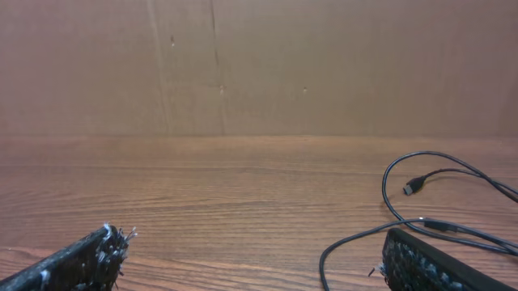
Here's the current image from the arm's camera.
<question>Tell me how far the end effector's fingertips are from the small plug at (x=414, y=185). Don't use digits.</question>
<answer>Forty-one centimetres.</answer>
